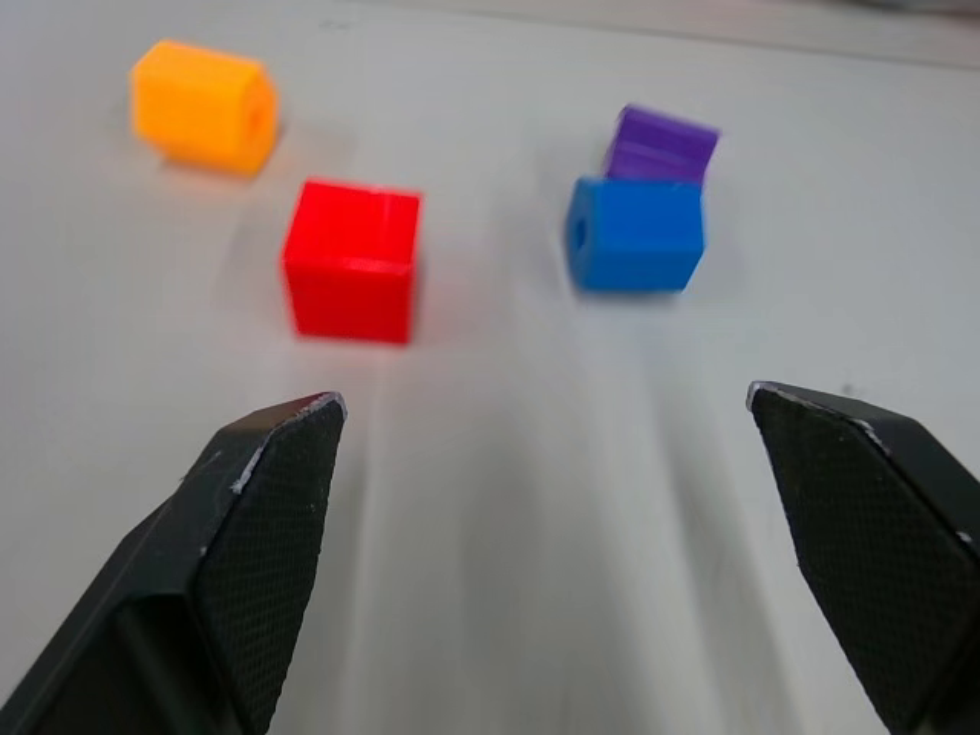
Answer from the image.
1. If the robot exchanged the positions of the blue block near (637, 231) and the yellow block near (204, 106), would the blue block near (637, 231) appear on the left or right of the yellow block near (204, 106)?
Left.
2. If you spun the picture half a turn, which of the red block near (354, 256) or the yellow block near (204, 106) would sit lower in the frame?
The yellow block.
3. If the blue block near (637, 231) slides left in the image, does the sideways gap between it and the yellow block near (204, 106) get smaller?
Yes.
4. Scanning the image right to left, which of the red block near (354, 256) or the purple block near (662, 146) would the arm reach last?
The red block.
